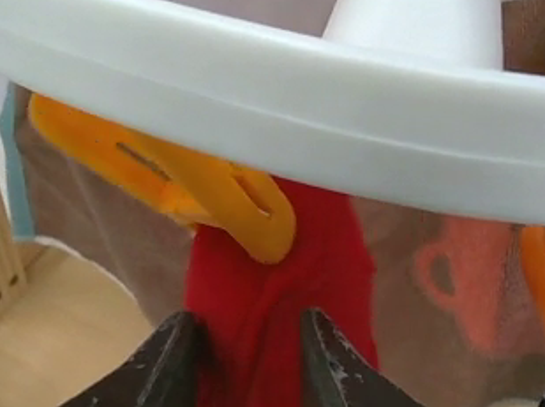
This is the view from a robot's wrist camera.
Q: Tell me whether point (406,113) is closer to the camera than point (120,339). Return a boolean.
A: True
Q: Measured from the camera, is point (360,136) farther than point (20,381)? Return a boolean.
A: False
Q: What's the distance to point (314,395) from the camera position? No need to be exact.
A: 11 centimeters
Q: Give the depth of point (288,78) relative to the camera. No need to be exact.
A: 8 centimeters
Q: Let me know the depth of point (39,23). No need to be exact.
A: 9 centimeters
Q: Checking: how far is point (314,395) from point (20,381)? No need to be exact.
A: 50 centimeters
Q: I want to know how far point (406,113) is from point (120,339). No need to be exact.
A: 54 centimeters
